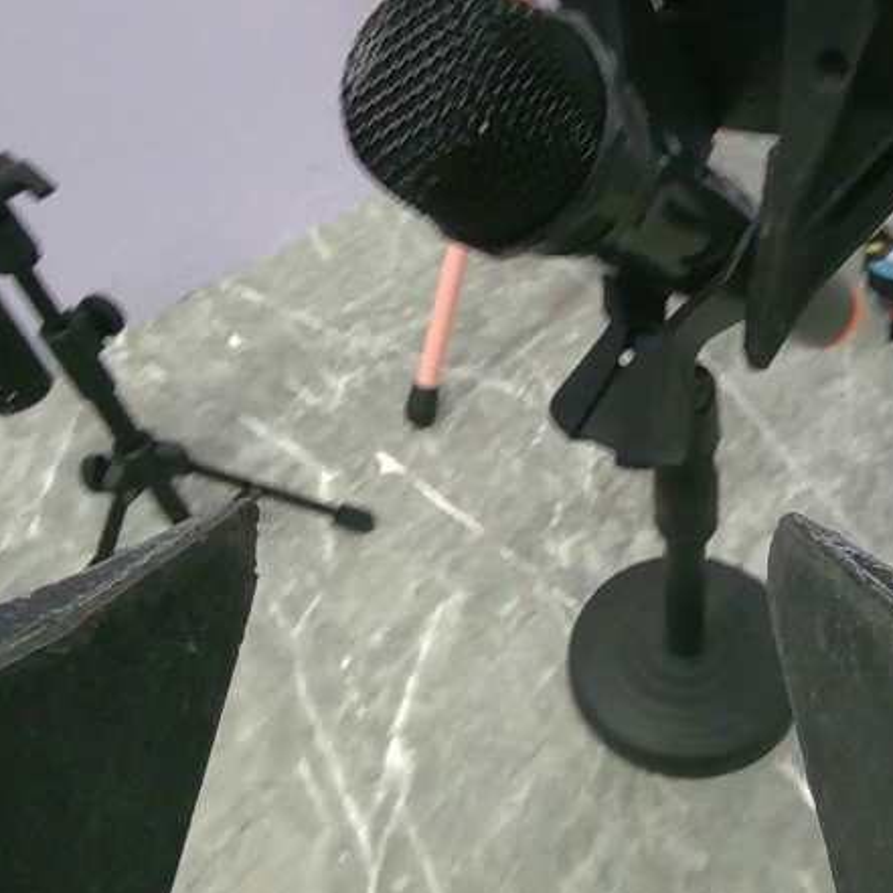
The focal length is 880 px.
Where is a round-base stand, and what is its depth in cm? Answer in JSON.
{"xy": [689, 711], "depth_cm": 38.4}
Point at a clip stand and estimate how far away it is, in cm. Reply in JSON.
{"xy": [146, 462], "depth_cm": 44.3}
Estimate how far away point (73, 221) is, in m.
0.626
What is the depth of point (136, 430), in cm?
43.8
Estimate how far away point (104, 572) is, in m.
0.109
